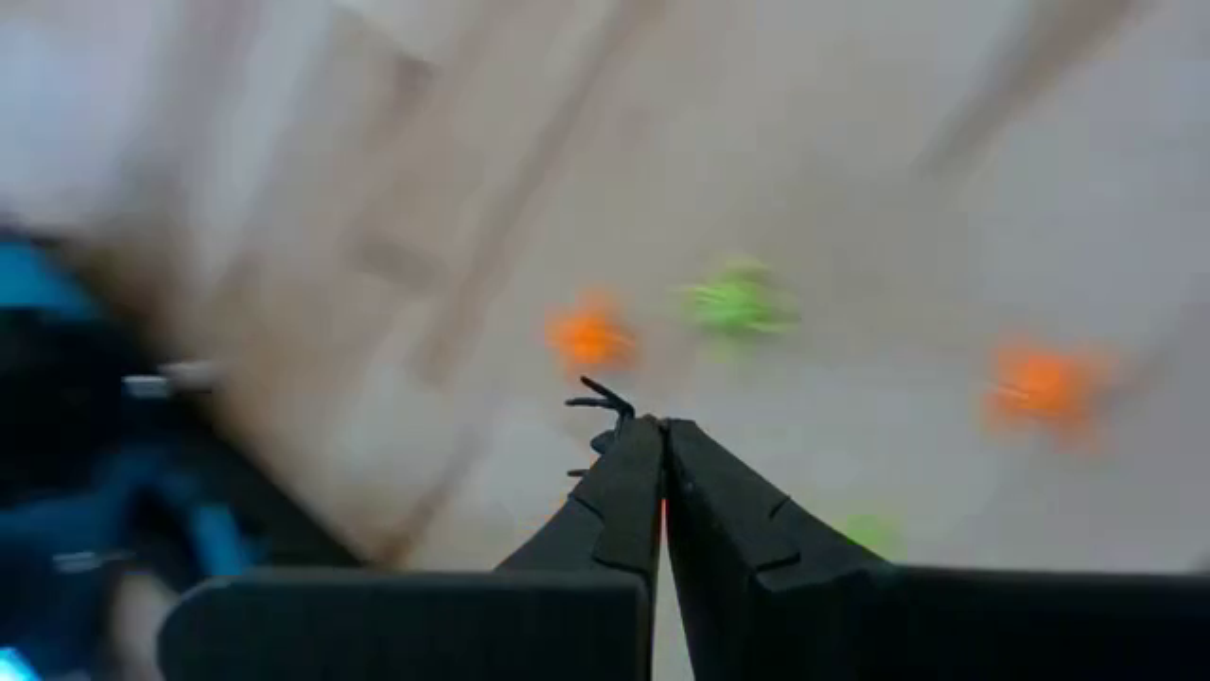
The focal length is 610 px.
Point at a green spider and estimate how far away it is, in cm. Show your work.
Location: (742, 309)
Edges: (690, 317), (776, 291)
Size in the image = √((776 − 690)² + (317 − 291)²) = 90 px
Physical size ≈ 2.7 cm
Depth = focal length × physical size / size in the image = 610 × 2.7 / 90 = 18.3 cm
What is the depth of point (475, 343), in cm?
22.0
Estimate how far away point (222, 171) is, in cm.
24.2
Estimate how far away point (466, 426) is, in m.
0.227
